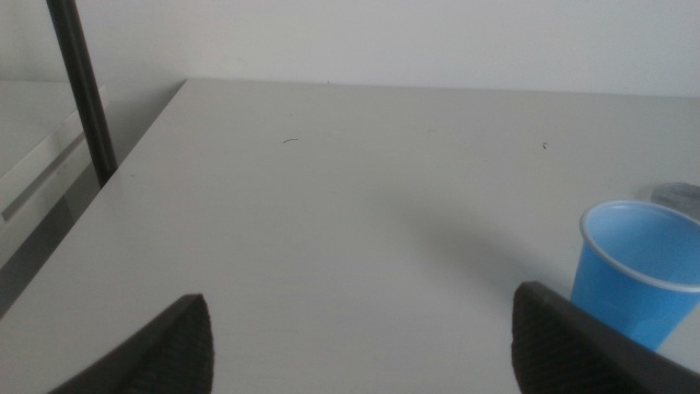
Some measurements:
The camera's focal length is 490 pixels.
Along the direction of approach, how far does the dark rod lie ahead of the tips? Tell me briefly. About 30.9 cm.
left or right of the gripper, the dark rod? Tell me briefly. The dark rod? left.
